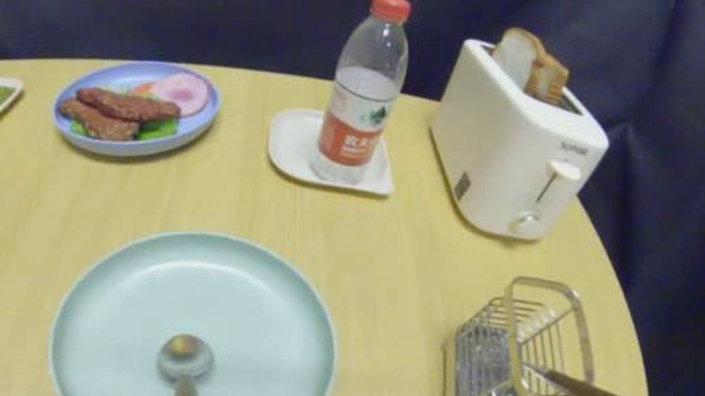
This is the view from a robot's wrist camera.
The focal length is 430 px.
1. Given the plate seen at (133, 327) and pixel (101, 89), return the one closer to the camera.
Looks like the plate seen at (133, 327).
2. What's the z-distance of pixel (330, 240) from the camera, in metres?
The camera is 0.400 metres from pixel (330, 240).
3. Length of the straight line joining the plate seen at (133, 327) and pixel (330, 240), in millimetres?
Roughly 200 millimetres.
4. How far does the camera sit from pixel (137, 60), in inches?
Maybe 26.8 inches.
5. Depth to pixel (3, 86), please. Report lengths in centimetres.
It's roughly 42.4 centimetres from the lens.
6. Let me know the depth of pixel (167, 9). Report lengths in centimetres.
Estimated at 62.9 centimetres.
